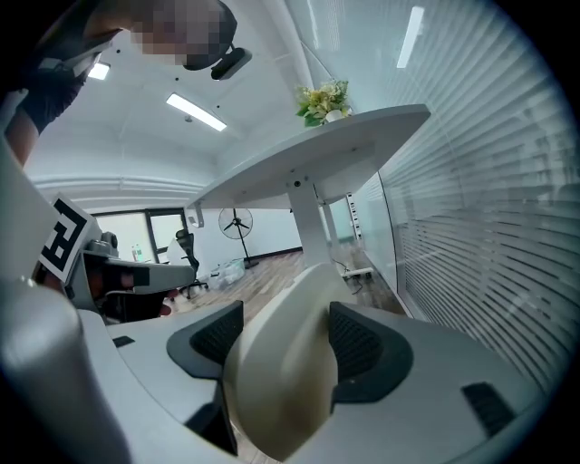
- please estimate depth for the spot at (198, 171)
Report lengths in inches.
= 107.7
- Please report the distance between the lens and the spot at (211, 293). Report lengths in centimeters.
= 164.8
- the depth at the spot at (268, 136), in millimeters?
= 2741
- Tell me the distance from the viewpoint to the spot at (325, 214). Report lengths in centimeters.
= 113.1
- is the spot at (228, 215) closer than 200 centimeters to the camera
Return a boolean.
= false
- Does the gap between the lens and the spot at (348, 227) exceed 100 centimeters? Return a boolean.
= true
